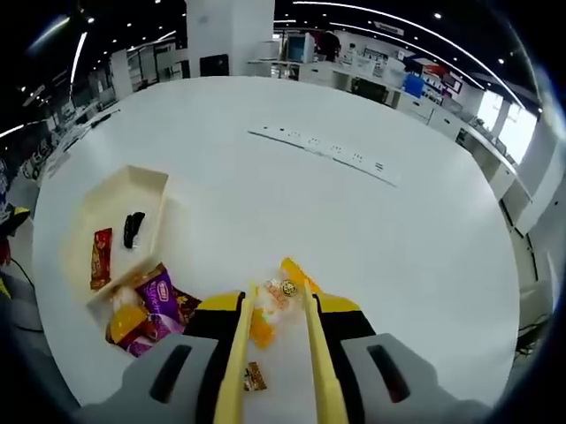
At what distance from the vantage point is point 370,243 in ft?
0.64

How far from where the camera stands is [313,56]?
1.70 m

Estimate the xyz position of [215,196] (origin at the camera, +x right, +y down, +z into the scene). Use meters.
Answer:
(-0.084, -0.021, 0.232)

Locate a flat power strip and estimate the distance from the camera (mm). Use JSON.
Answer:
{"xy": [323, 150], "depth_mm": 312}

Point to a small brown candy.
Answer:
(256, 375)

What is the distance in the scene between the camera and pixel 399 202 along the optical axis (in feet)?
0.78

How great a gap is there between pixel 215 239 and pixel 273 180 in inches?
4.49

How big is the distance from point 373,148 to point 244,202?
0.29 m

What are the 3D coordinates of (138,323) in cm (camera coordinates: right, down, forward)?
(-11.8, 9.2, 10.0)

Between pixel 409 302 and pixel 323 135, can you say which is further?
pixel 323 135

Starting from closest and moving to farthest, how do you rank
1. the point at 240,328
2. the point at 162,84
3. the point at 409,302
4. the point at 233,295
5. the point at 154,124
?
the point at 240,328 < the point at 233,295 < the point at 409,302 < the point at 154,124 < the point at 162,84

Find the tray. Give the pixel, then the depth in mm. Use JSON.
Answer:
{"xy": [149, 189], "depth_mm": 223}

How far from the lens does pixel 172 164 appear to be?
27.7cm

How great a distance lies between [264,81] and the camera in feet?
2.34

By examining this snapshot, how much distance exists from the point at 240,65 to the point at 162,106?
235.8 cm

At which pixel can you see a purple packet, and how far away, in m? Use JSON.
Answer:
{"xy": [161, 296], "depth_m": 0.118}

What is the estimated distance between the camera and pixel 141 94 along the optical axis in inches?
35.47

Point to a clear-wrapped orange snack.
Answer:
(279,297)

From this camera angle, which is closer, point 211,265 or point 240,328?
point 240,328

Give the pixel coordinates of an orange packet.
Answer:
(124, 322)

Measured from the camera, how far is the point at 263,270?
17.2cm

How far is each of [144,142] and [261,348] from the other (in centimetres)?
47.4

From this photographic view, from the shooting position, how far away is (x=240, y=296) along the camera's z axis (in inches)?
3.74
